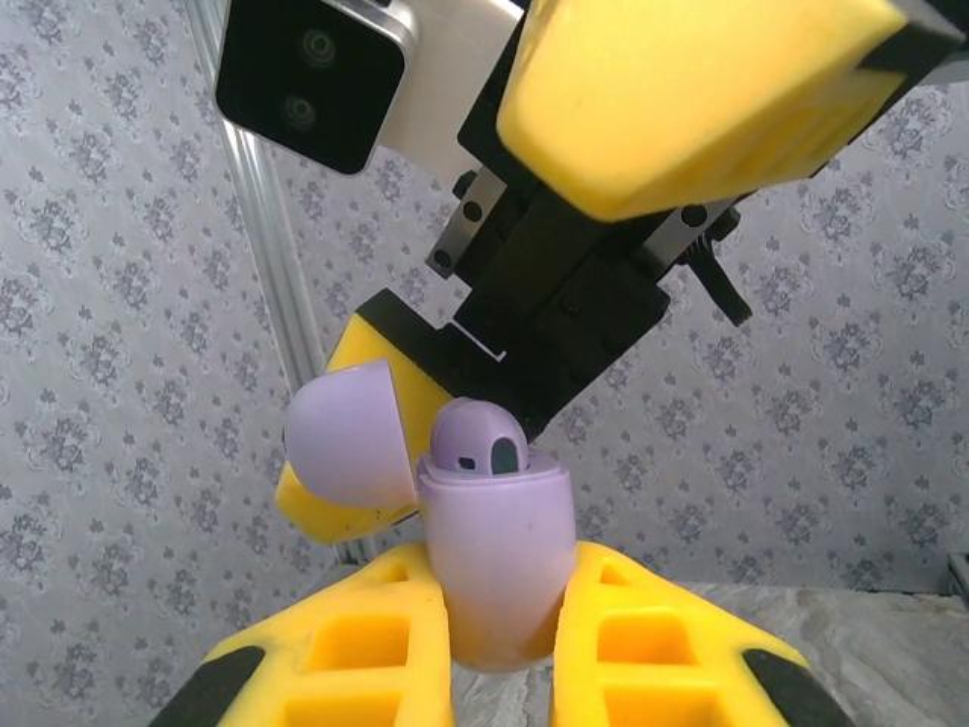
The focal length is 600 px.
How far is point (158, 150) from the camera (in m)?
0.66
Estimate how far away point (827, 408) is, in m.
0.60
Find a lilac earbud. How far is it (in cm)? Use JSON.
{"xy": [476, 438], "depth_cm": 7.8}
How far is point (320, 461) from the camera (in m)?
0.08
